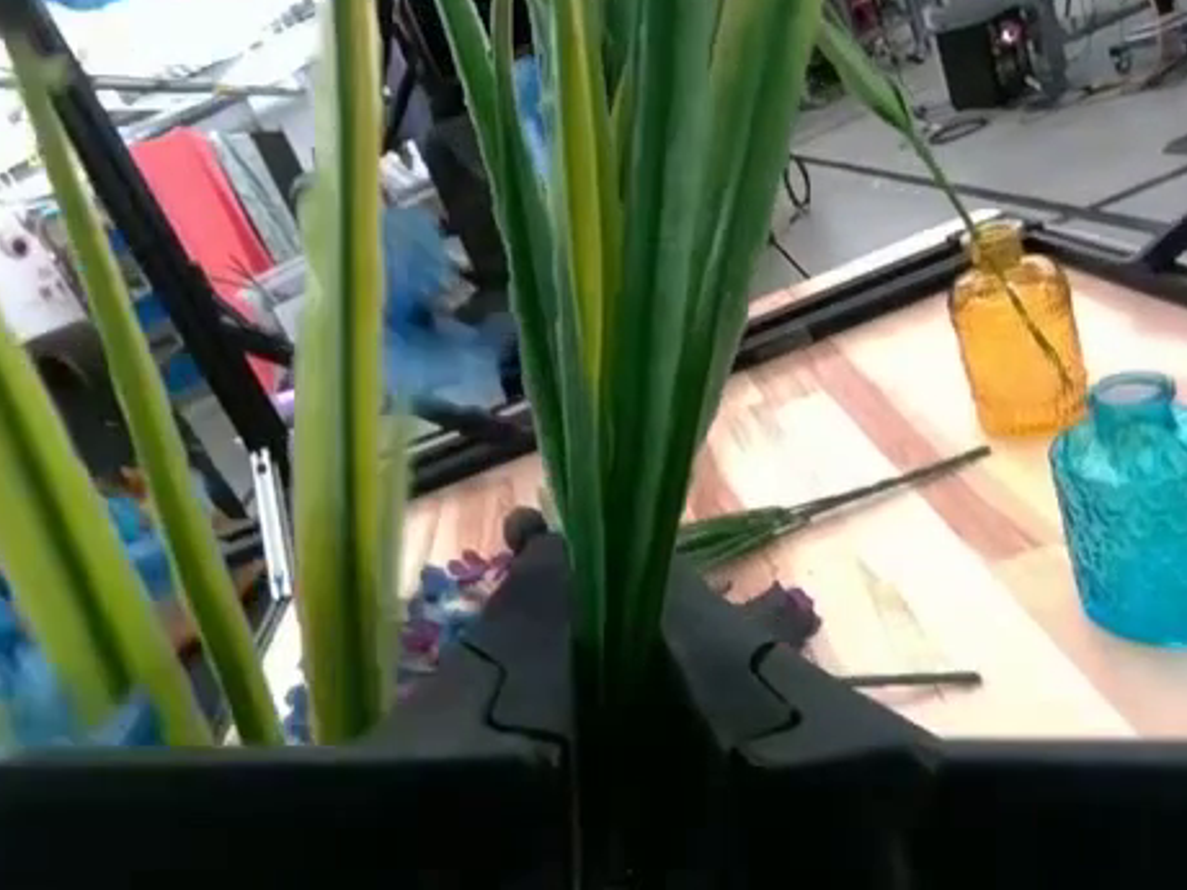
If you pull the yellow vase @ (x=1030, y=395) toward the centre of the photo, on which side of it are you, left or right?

Left

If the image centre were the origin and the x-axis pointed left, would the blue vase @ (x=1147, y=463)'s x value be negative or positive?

Negative

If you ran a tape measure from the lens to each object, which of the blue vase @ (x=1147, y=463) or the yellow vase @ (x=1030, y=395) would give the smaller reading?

The blue vase

